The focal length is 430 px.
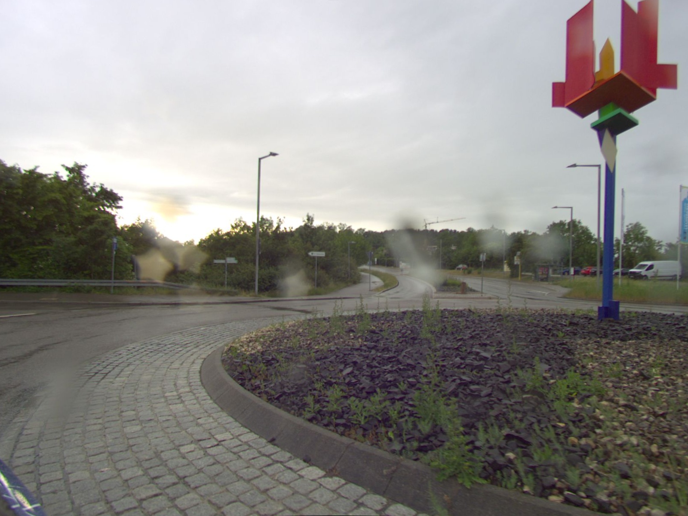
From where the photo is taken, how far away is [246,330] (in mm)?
11662

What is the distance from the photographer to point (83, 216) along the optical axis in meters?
24.4

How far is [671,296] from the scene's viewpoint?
74.6ft

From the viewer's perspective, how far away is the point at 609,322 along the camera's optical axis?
8317mm

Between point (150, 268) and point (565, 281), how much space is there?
4406 cm

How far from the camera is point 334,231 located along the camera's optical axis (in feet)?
163

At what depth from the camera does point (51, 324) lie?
12410 mm

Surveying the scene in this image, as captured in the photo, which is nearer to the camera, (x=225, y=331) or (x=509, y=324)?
(x=509, y=324)

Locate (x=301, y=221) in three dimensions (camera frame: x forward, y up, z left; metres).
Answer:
(50.45, 4.18, 5.08)

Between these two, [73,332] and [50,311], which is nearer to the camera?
[73,332]

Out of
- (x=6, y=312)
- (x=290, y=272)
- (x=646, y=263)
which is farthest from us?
(x=646, y=263)

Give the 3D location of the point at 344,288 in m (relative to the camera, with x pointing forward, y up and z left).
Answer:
(42.13, -2.89, 0.03)

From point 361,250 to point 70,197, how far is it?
49657 millimetres

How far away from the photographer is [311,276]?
3666 cm

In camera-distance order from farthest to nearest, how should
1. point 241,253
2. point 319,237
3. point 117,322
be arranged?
point 319,237 > point 241,253 > point 117,322

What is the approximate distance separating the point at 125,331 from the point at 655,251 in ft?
213

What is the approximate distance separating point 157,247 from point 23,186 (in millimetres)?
9831

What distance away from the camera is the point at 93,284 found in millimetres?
22704

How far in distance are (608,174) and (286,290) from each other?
2616 cm

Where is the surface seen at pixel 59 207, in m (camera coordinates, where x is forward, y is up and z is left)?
(23.99, 2.78, 16.09)

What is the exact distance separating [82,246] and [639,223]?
208 feet

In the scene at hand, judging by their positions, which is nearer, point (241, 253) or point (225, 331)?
point (225, 331)

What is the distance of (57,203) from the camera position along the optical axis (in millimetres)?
24256
